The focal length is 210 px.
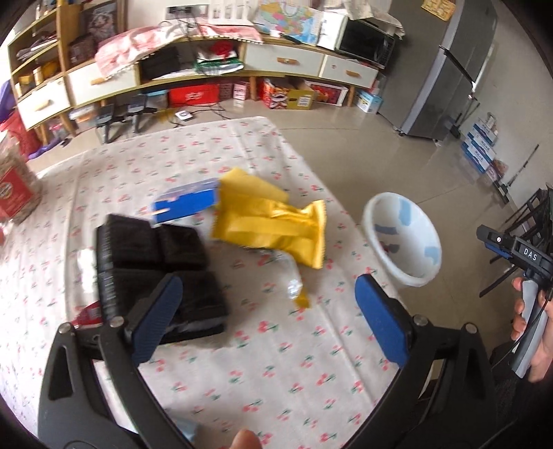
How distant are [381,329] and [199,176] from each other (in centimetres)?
28.8

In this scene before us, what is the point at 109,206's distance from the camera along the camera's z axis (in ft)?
0.795

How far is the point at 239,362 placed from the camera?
171 mm

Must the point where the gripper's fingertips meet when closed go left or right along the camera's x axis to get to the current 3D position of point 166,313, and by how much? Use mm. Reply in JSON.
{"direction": "left", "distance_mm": 48}

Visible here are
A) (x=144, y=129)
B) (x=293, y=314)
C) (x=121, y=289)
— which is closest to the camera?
(x=121, y=289)

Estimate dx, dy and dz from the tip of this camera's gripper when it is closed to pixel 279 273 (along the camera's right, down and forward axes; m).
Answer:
(0.013, 0.029, 0.103)

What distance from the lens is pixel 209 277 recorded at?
179mm

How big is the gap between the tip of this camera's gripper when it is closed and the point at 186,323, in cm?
7.4

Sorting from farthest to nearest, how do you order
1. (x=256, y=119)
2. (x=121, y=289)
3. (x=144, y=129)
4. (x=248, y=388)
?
(x=144, y=129)
(x=256, y=119)
(x=248, y=388)
(x=121, y=289)

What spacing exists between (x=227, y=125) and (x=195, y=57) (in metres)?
0.886

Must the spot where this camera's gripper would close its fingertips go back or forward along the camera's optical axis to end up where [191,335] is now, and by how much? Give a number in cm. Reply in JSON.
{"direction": "forward", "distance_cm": 2.0}

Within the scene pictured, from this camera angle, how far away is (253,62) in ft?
2.937

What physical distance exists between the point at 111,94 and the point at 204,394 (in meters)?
1.197

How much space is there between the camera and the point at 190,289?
0.156 meters

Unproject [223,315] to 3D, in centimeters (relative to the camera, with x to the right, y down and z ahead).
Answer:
(-3.7, 8.2, 16.3)

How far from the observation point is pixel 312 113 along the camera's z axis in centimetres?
117.1

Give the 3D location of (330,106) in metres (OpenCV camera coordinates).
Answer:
(0.442, -0.773, 1.301)

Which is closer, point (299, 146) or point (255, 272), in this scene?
point (255, 272)

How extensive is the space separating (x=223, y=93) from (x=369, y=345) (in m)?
1.295

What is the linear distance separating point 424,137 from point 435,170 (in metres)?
0.573

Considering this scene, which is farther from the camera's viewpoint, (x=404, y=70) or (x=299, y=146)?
(x=404, y=70)

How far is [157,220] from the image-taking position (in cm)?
18.3

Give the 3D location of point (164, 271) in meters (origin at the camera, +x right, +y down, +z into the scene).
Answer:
(-0.084, 0.044, 0.155)

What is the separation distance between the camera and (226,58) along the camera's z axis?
2.775ft

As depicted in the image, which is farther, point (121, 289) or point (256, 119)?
point (256, 119)

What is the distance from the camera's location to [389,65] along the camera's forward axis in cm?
110.9

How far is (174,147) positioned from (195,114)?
0.783m
